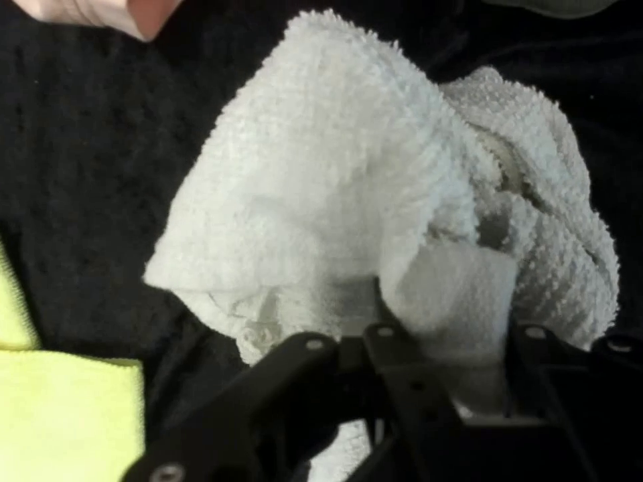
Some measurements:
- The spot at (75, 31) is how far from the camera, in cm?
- Approximately 20.6 cm.
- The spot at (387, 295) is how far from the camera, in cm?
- Approximately 12.8 cm.
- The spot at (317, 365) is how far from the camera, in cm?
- Approximately 11.4 cm.
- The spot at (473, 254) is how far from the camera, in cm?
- Approximately 12.1 cm.
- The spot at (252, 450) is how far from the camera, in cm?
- Approximately 9.0 cm.
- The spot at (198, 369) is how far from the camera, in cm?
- Approximately 23.6 cm.
